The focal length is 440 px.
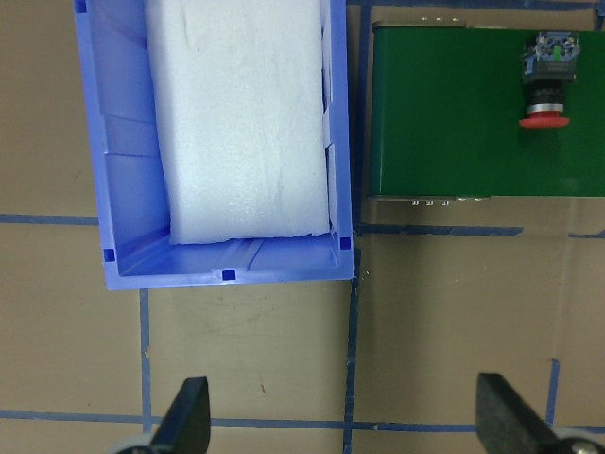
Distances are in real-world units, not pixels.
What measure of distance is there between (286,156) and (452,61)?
17.6 centimetres

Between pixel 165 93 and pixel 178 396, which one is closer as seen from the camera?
pixel 178 396

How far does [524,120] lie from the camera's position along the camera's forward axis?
15.57 inches

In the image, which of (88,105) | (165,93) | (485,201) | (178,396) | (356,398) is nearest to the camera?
(178,396)

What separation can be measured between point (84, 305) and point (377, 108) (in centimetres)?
38.9

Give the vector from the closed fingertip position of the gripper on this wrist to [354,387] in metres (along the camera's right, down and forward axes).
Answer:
(0.045, 0.129, 0.355)

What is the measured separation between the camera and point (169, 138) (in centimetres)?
43.9

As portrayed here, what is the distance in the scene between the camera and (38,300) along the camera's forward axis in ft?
1.642

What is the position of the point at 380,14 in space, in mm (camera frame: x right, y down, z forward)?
(78, -222, 454)

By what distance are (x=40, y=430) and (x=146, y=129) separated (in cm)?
39.2

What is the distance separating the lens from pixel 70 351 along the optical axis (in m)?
0.510

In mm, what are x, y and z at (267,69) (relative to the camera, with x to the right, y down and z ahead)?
(-36, -157, 431)

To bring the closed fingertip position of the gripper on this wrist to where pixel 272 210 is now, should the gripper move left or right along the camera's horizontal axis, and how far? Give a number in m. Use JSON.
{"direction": "left", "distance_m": 0.046}

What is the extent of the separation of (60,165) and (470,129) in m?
0.426

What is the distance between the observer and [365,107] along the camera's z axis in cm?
46.7

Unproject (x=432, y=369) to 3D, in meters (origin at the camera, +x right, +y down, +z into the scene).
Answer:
(0.149, 0.164, 0.512)

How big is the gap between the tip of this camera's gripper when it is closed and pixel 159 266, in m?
0.264

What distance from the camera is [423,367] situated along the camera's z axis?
51.2cm

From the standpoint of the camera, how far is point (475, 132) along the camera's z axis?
1.318 feet

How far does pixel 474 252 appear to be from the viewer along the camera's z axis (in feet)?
1.612

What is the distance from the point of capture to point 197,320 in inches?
19.85

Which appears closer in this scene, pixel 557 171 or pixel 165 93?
pixel 557 171

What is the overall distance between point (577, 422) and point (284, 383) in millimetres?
354

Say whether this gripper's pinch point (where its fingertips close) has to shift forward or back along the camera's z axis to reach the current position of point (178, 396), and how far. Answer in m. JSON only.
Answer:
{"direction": "back", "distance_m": 0.030}

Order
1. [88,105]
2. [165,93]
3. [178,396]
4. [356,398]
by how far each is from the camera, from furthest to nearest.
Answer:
[356,398] → [165,93] → [88,105] → [178,396]

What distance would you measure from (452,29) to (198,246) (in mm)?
316

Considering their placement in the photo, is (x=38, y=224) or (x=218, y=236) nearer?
(x=218, y=236)
